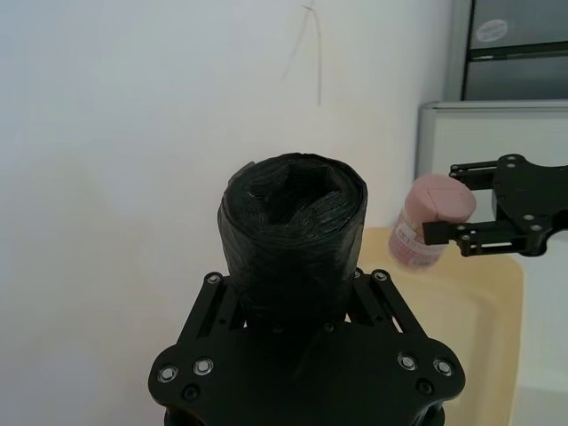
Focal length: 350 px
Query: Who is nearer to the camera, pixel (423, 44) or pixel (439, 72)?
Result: Pixel (423, 44)
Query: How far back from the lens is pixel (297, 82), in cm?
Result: 40.5cm
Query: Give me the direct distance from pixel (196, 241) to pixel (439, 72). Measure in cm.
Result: 85.7cm
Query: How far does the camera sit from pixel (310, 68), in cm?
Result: 42.2cm
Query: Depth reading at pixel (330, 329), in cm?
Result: 11.7cm
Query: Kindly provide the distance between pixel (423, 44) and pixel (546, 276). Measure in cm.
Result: 53.5cm
